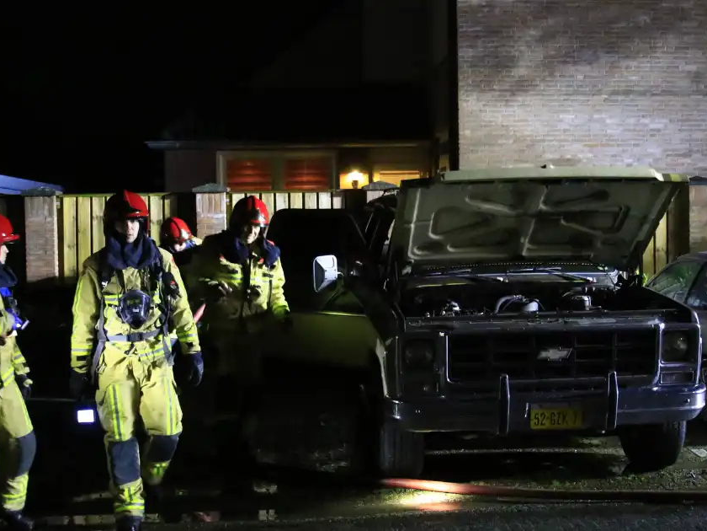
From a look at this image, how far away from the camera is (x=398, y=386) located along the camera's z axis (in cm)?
525

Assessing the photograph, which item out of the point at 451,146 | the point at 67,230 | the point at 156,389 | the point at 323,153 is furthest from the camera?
the point at 323,153

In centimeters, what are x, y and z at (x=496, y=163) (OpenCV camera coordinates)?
(209, -150, 1301)

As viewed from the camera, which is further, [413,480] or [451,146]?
[451,146]

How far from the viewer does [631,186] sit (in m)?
5.90

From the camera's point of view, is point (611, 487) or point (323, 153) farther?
point (323, 153)

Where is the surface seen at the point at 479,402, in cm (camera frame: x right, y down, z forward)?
(74, 81, 524)

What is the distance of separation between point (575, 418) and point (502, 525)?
801mm

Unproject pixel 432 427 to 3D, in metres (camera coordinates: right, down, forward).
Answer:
(0.46, 0.95, 5.22)

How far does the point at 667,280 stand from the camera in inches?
312

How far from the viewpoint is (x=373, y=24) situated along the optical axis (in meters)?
18.1

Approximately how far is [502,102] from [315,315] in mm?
6707

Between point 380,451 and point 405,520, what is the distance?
2.15 ft

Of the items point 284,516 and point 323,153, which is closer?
point 284,516

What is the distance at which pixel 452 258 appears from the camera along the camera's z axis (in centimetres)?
655

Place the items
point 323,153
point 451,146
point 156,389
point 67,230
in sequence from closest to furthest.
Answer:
1. point 156,389
2. point 67,230
3. point 451,146
4. point 323,153

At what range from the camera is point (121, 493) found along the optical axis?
4783 mm

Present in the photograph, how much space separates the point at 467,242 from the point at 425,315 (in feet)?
3.04

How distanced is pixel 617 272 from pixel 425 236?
58.3 inches

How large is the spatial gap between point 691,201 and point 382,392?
7415mm

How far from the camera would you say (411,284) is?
6286mm

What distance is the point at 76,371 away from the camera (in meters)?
4.83

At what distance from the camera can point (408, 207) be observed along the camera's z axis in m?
5.95
